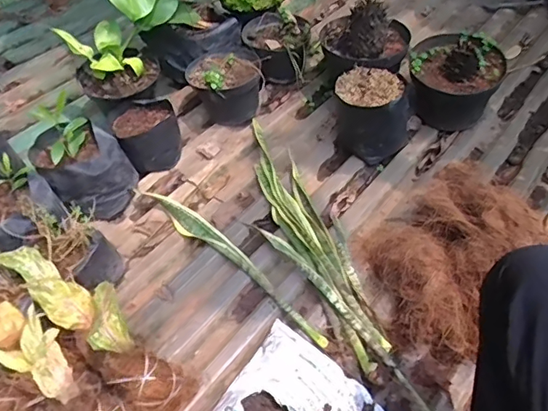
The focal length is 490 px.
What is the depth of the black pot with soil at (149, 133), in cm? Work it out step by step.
Opposite edges: (138, 101), (156, 172)
Actual size ≈ 16.2 cm
Size in the image = √((156 − 138)² + (172 − 101)²) = 73 px
Distance from the camera = focal length × actual size ÷ size in the image = 490 × 16.2 ÷ 73 = 108.7 cm
